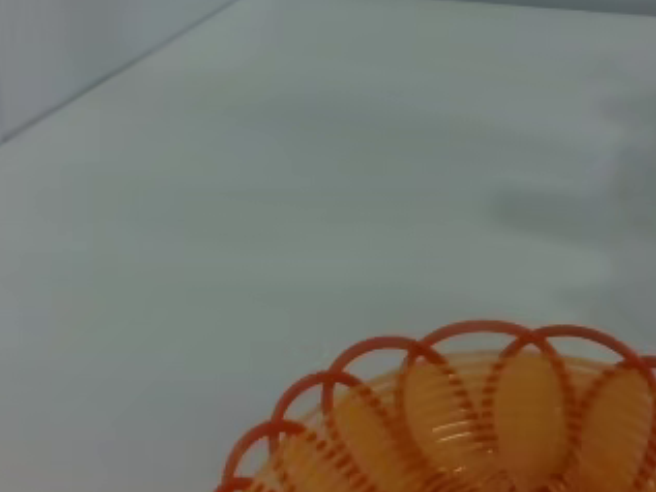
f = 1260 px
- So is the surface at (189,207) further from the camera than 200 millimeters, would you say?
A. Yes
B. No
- A. Yes
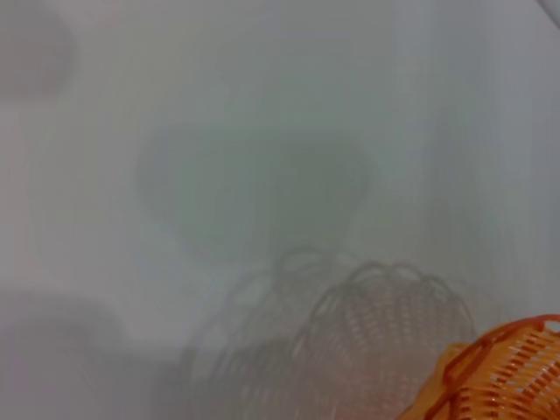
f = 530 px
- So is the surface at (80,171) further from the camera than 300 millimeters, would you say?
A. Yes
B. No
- B. No
